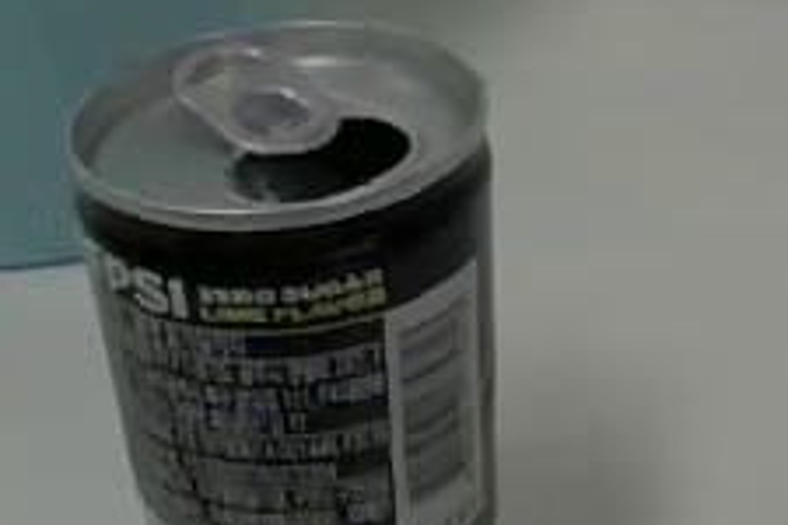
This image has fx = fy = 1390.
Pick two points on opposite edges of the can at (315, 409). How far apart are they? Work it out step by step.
True span ≈ 4.8 cm
Opposite edges: (123, 425), (493, 396)
Span in the image = √((493 - 123)² + (425 - 396)²) = 371 px
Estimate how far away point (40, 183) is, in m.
0.332
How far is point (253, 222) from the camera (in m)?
0.148
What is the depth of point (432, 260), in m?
0.157
